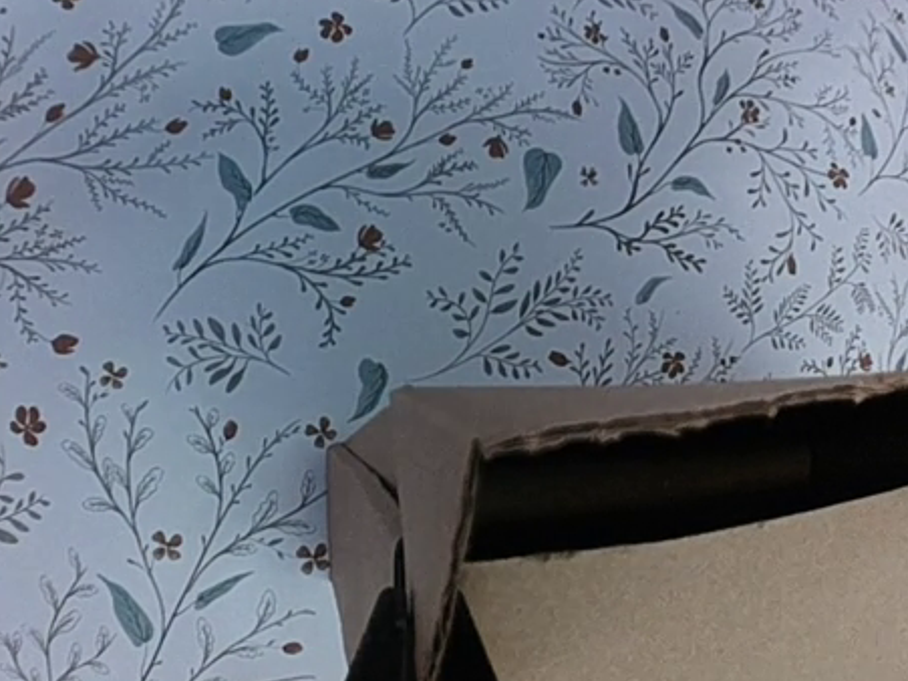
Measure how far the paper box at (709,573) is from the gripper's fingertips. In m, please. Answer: 0.056
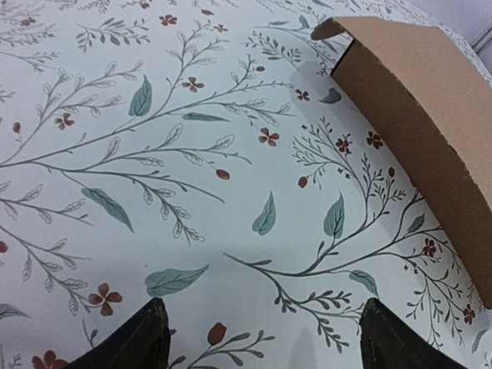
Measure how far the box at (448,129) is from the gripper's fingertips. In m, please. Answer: 0.162
